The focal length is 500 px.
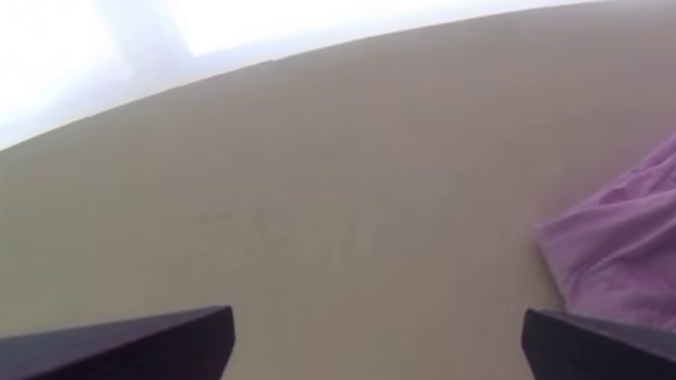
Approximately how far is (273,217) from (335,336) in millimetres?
102

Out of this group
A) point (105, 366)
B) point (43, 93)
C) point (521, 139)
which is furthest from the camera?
point (43, 93)

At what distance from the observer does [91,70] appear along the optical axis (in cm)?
66.1

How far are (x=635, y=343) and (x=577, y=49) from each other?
42.7 centimetres

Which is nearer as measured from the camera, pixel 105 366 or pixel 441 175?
pixel 105 366

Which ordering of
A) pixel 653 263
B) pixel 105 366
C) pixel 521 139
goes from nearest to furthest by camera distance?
pixel 105 366 < pixel 653 263 < pixel 521 139

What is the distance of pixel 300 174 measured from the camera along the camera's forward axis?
38.5 centimetres

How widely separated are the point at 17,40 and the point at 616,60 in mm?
740

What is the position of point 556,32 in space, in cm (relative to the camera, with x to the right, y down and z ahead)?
(20.8, -15.4, 42.8)

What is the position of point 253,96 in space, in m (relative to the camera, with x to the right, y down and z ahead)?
(-0.075, -0.082, 0.427)

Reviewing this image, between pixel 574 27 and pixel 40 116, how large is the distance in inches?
30.29

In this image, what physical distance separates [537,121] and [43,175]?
452 mm

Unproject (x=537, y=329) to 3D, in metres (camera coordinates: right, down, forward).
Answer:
(0.043, 0.030, 0.098)

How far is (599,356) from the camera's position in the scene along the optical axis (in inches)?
2.86

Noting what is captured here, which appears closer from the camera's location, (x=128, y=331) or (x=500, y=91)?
(x=128, y=331)

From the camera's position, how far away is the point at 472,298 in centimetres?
32.3

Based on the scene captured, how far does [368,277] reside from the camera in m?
0.340

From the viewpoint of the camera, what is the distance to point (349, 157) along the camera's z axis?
38.7 cm

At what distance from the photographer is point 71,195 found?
403mm

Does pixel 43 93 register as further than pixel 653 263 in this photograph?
Yes

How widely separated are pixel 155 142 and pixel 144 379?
376 millimetres

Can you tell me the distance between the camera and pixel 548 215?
1.132 ft

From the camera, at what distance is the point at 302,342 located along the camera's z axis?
324 millimetres
